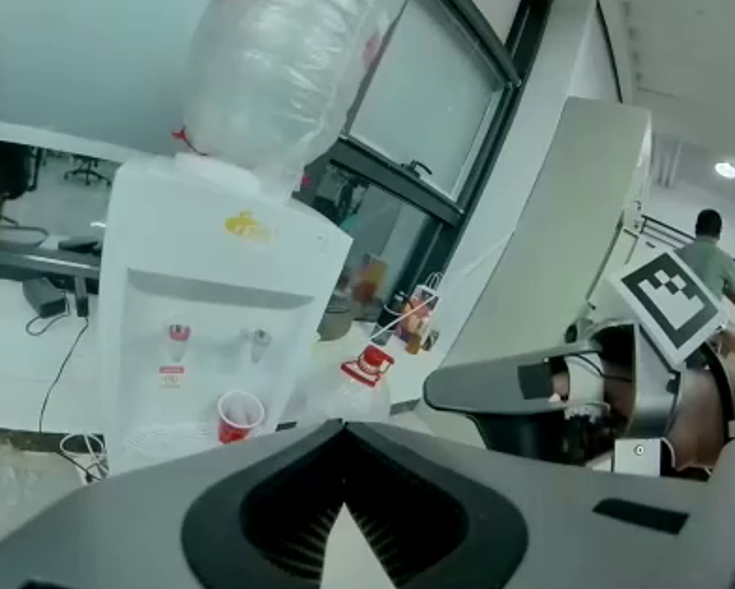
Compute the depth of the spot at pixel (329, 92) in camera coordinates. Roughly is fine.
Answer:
31 cm
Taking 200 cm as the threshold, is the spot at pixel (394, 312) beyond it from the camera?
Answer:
no
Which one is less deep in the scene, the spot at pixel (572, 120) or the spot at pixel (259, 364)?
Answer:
the spot at pixel (259, 364)
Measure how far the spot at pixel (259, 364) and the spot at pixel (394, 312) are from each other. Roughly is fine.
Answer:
84 cm
